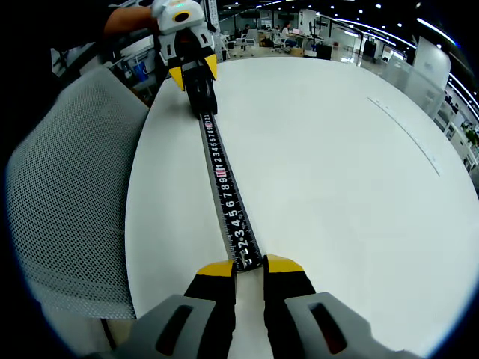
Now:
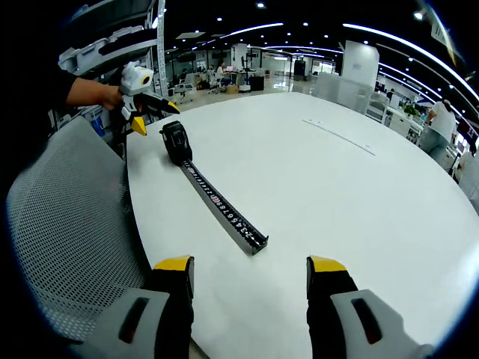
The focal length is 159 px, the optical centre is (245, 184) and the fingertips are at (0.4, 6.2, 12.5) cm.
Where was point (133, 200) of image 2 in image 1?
[136, 154]
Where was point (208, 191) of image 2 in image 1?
[217, 157]
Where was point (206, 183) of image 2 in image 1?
[220, 146]
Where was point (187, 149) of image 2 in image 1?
[210, 99]
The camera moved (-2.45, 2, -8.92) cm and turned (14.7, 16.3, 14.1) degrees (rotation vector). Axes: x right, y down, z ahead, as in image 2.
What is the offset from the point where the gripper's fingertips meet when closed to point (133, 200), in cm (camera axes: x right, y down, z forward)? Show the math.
In image 1: (136, 154)
Lens distortion: large, but it mostly cancels out here
Without the rotation = (136, 154) rotated by (-14.7, -16.3, -14.1) degrees = (49, 235)
Parallax in x = 49 - 133 = -84 px
Pixels from centre = 49 - 245 = -196 px
Depth = (focal length * move right - pixels from centre * move ahead) / parallax = (159 * (-2.45) - (-196) * (-8.92)) / (-84) = (-389.55 - 1748.32) / (-84) = -2137.87 / (-84) = 25.5 cm
Right of the camera ≈ -22.0 cm
Down from the camera ≈ 3.0 cm
Offset = (right, down, depth) - fingertips = (-22.0, 3.0, 25.5) - (0.4, 6.2, 12.5) = (-22.4, -3.2, 13.0) cm
Would the fingertips close on that exact spot? no
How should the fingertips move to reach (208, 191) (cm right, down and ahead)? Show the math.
In image 1: (217, 157)
Lens distortion: small
Without the rotation = (217, 157) rotated by (-14.7, -16.3, -14.1) degrees = (166, 212)
Parallax in x = 166 - 208 = -42 px
Pixels from centre = 166 - 245 = -79 px
Depth = (focal length * move right - pixels from centre * move ahead) / parallax = (159 * (-2.45) - (-79) * (-8.92)) / (-42) = (-389.55 - 704.68) / (-42) = -1094.23 / (-42) = 26.1 cm
Right of the camera ≈ -6.3 cm
Down from the camera ≈ 1.1 cm
Offset = (right, down, depth) - fingertips = (-6.3, 1.1, 26.1) - (0.4, 6.2, 12.5) = (-6.7, -5.1, 13.6) cm
Would the fingertips close on that exact spot? no
